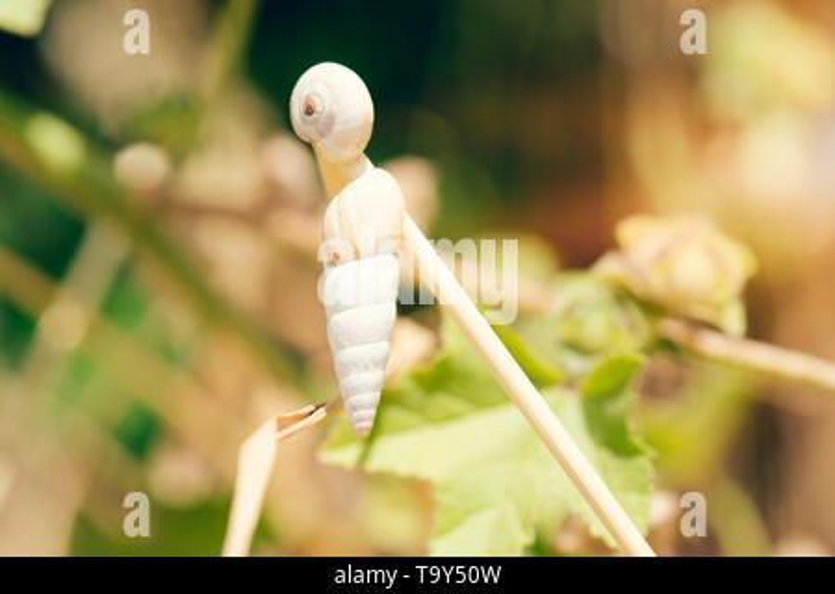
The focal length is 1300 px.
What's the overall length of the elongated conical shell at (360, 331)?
1.2 cm
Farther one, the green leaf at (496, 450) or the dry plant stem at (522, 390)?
the green leaf
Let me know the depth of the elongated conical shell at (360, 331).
9.1 cm
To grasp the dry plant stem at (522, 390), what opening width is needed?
0.2 cm
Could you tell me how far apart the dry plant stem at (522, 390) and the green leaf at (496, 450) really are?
2.5 cm
